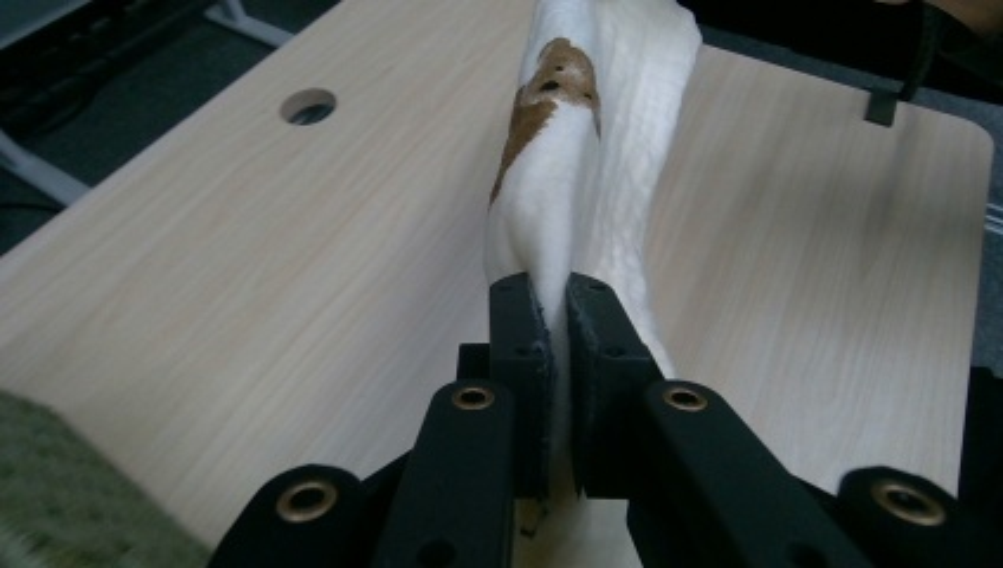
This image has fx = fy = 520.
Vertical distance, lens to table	11 inches
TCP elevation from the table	8 inches
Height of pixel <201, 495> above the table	0 inches
